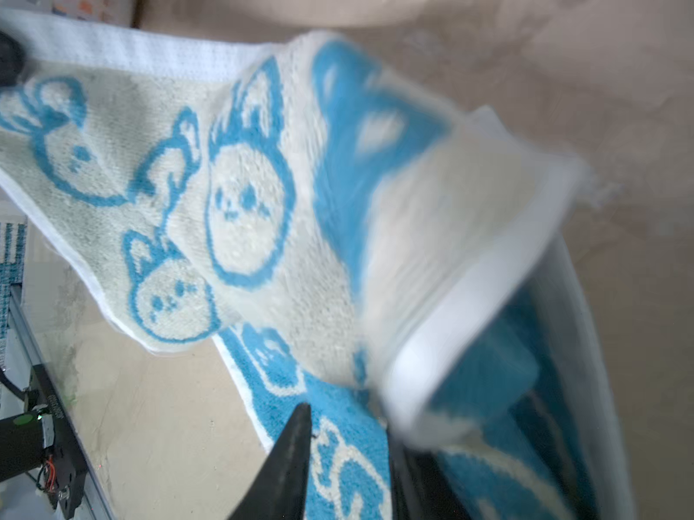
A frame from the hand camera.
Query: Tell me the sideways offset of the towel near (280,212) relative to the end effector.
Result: 1.8 centimeters left.
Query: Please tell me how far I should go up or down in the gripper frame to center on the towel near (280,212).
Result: 6.1 centimeters up.
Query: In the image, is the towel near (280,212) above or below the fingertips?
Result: Above.
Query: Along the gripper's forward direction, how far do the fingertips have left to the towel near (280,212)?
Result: Approx. 1.7 centimeters.
